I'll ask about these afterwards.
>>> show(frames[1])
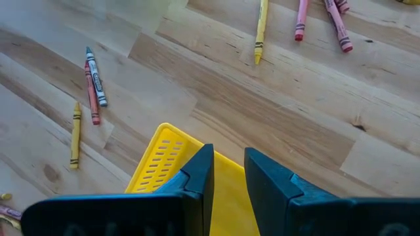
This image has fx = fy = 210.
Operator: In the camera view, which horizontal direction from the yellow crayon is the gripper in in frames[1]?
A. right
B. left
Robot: A
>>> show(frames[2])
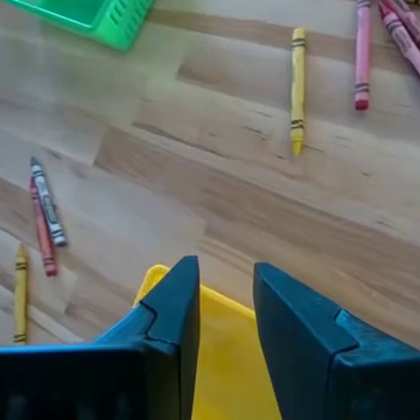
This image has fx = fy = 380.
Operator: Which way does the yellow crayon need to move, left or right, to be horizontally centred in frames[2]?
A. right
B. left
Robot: B
